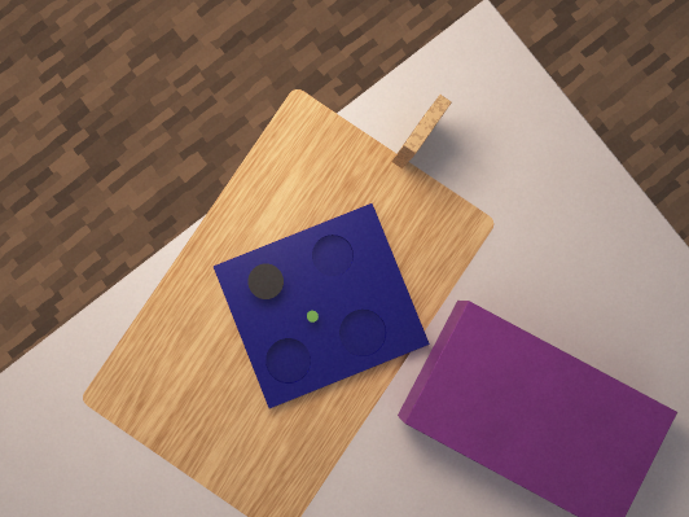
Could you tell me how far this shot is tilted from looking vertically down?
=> ~5 degrees
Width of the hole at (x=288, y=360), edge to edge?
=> ~0.050m
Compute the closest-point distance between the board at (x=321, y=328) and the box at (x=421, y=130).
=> ~0.053m
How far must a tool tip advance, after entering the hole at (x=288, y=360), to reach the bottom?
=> ~0.009m
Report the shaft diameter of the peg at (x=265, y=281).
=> ~0.039m
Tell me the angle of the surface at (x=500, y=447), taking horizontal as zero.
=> ~0 degrees
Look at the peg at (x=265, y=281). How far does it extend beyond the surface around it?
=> ~0.012m
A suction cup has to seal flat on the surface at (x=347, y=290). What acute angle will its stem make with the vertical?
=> ~0 degrees
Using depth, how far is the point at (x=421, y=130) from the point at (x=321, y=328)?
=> ~0.240m
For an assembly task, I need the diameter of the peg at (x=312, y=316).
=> ~0.012m
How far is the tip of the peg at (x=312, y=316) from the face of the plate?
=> ~0.012m
